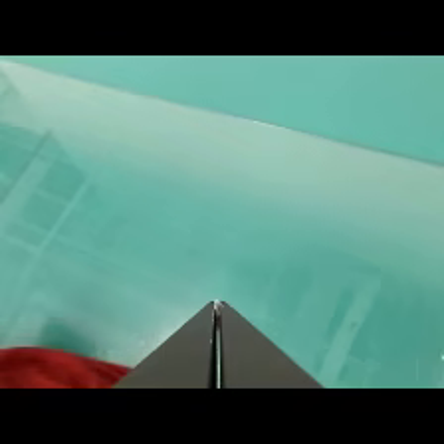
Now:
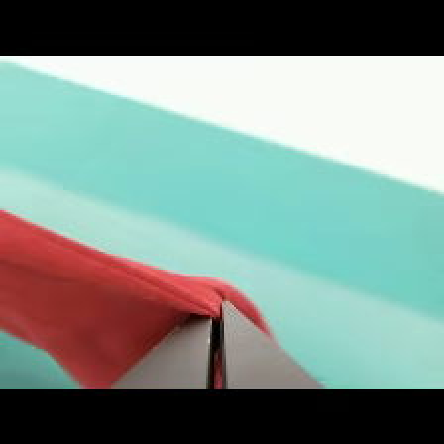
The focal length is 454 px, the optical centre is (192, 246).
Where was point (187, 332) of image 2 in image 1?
on the gripper
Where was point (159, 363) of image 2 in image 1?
on the gripper
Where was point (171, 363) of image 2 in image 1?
on the gripper
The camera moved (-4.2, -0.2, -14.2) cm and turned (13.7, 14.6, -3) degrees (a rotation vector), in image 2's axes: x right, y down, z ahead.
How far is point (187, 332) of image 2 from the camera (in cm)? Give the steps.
Same point in image 1: it moves with the camera, so can't triangulate
Depth ~ 13.7 cm
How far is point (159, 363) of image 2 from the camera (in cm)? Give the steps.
Same point in image 1: it moves with the camera, so can't triangulate
Depth ~ 11.6 cm
